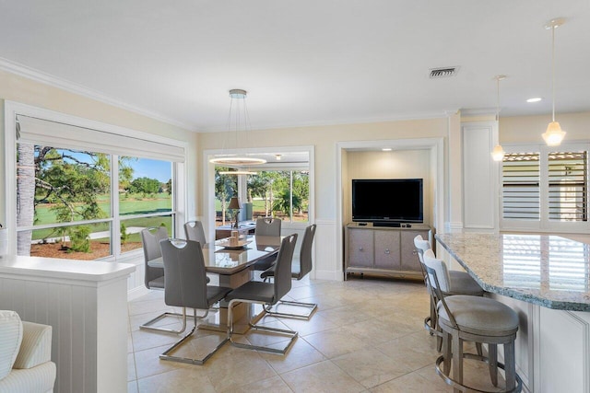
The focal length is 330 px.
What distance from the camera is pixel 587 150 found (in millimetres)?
4566

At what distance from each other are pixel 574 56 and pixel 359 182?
3.09 m

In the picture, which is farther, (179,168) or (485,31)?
(179,168)

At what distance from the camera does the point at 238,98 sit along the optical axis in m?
3.82

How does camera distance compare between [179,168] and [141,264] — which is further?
[179,168]

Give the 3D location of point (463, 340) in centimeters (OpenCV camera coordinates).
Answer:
(97, 83, 188)

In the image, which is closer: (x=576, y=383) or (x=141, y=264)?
(x=576, y=383)

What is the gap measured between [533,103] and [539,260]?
300cm

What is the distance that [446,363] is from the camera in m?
2.18

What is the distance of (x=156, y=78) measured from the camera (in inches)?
125

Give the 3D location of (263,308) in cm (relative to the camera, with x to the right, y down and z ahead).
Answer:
(-36, 129, 376)

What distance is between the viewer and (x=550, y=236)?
121 inches

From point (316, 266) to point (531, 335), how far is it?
3.37 metres

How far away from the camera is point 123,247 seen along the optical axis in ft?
13.8

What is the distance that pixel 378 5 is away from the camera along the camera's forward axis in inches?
76.3

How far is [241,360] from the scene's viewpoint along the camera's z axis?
265 cm

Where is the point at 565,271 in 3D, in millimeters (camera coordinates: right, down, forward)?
(1412, 394, 1712)

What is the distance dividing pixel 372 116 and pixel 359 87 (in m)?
1.35

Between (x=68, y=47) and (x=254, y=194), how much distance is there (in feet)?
20.9

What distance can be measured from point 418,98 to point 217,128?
3218mm

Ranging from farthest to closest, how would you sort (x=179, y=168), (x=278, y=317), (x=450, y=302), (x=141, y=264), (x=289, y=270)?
1. (x=179, y=168)
2. (x=141, y=264)
3. (x=278, y=317)
4. (x=289, y=270)
5. (x=450, y=302)

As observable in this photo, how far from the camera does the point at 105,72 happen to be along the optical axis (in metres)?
2.98

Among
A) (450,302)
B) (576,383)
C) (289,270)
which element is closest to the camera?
(576,383)
